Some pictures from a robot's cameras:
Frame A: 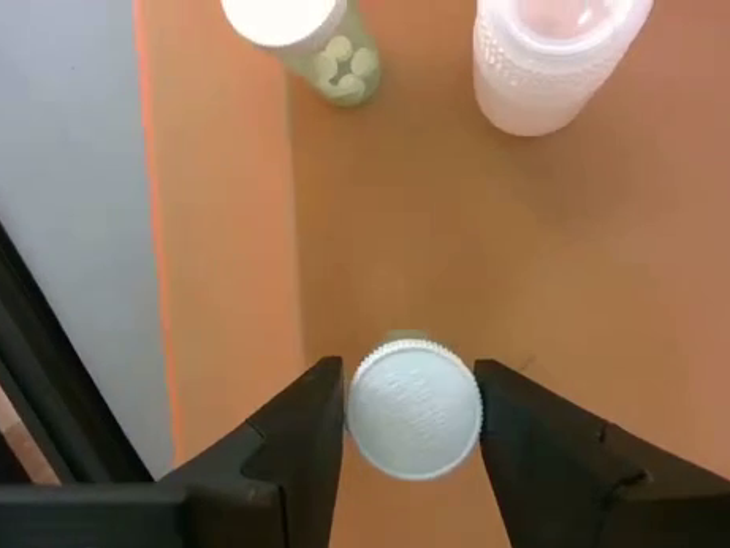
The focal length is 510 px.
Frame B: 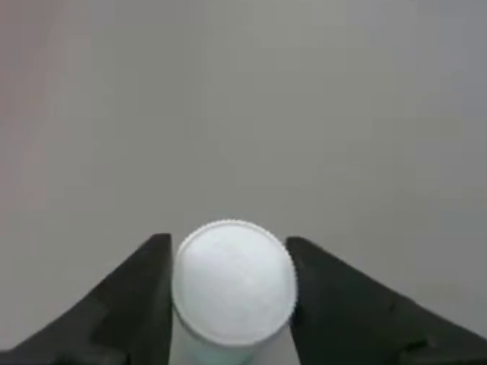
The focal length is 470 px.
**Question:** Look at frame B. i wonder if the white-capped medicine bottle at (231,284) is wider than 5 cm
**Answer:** No

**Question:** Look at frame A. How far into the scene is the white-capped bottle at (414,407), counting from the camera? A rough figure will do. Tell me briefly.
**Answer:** The distance between the lens and the white-capped bottle at (414,407) is 9 cm.

